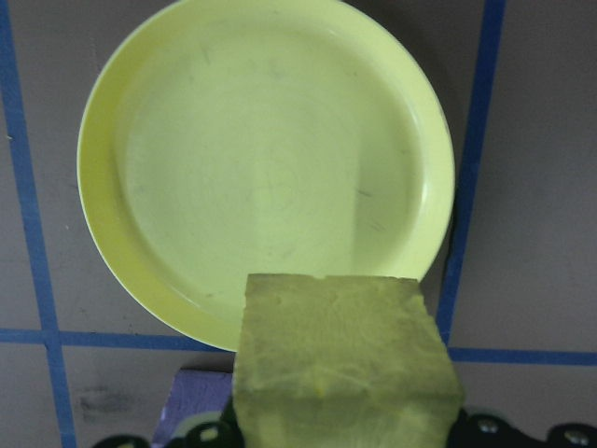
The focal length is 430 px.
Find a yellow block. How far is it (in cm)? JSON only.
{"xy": [345, 364], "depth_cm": 12.0}
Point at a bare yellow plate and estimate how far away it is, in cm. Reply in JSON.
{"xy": [261, 168], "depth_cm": 22.5}
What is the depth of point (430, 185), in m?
0.22
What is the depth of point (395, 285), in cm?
15.0
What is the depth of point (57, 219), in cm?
23.6
